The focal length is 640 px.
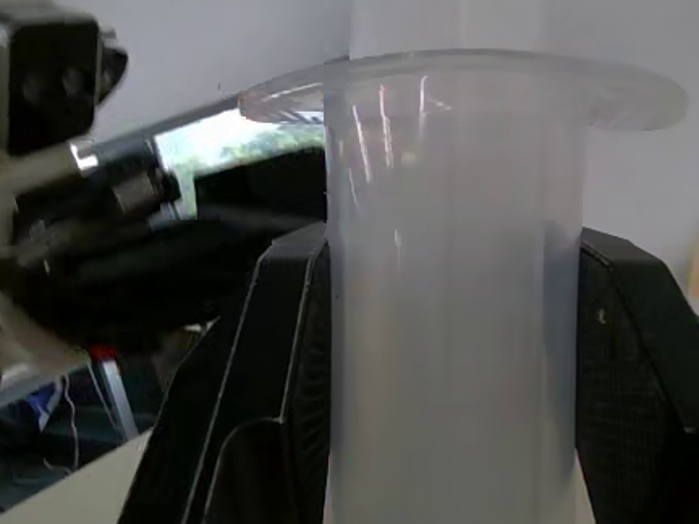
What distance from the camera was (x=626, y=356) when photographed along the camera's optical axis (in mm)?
69

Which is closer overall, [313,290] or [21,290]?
[313,290]

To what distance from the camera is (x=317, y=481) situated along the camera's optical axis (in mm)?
77

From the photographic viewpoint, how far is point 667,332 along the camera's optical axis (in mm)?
66

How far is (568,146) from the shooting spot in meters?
0.08

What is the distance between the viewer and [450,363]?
3.14 inches

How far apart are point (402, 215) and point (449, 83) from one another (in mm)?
17

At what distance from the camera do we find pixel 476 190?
0.253ft

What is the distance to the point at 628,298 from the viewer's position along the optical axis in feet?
0.24

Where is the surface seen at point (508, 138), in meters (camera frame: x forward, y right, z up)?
(0.077, 0.019, 0.015)

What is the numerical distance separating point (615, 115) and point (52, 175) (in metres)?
0.16

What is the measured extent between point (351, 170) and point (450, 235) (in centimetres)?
1.5

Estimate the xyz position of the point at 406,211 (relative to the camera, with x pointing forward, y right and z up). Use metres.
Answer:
(0.079, 0.007, 0.006)

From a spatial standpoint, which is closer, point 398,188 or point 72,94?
point 398,188

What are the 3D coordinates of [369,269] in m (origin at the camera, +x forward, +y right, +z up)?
(0.082, 0.003, -0.001)

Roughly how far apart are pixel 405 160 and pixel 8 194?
0.15 m

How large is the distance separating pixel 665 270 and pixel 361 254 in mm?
37

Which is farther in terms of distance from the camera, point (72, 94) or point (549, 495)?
point (72, 94)

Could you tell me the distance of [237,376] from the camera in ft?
0.22

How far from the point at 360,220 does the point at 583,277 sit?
0.03m

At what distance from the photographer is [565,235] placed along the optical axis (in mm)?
80
